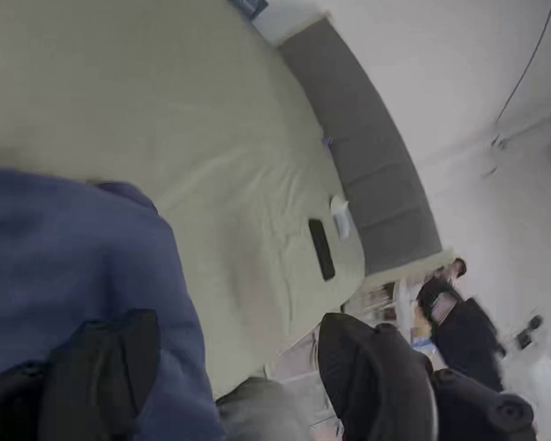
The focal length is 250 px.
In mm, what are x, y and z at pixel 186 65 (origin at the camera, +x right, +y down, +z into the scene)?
(-145, -265, 354)

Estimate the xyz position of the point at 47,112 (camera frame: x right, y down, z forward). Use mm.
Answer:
(-192, -93, 139)

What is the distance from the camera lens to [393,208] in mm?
811

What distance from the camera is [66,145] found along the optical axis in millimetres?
155

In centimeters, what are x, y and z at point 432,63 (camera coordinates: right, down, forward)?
(126.8, -117.0, 145.9)

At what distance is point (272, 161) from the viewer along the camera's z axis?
0.541m

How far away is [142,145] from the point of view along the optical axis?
9.26 inches

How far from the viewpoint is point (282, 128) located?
655 millimetres

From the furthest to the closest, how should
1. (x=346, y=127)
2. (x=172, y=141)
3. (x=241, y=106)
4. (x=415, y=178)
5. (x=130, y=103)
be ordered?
(x=346, y=127) → (x=415, y=178) → (x=241, y=106) → (x=172, y=141) → (x=130, y=103)

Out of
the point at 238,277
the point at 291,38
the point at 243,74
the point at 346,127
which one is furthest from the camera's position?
the point at 291,38

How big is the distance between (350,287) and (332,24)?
4.067ft

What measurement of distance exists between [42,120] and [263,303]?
1.167ft

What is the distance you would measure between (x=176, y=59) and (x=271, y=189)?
0.991ft

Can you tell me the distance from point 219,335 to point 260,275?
0.416ft

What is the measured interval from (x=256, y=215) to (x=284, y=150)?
0.263 meters

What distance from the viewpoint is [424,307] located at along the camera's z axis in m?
0.194

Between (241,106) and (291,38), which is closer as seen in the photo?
(241,106)

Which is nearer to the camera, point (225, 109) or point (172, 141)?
point (172, 141)

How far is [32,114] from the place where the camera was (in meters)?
0.125

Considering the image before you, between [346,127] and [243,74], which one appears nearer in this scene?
[243,74]

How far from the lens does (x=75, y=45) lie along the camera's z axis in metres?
0.166

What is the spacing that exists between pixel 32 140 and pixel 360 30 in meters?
1.614

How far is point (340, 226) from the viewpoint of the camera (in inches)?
31.01
